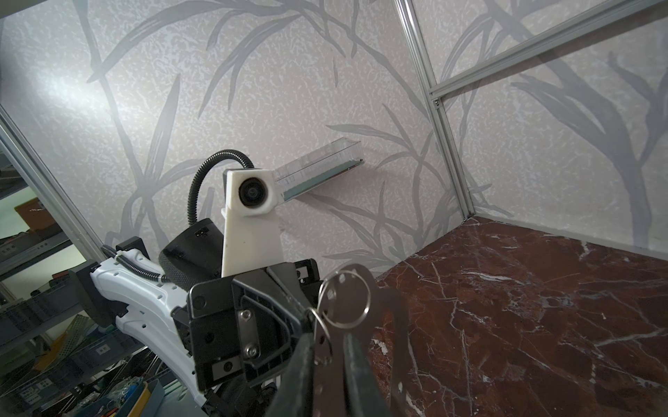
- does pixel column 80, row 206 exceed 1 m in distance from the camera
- No
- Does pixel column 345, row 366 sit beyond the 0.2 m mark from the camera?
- No
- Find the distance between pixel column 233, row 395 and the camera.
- 0.381 m
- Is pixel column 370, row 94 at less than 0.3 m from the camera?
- No
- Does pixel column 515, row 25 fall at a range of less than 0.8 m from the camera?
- Yes
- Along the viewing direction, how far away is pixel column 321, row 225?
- 0.741 m
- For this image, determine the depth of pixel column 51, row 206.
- 0.573 m
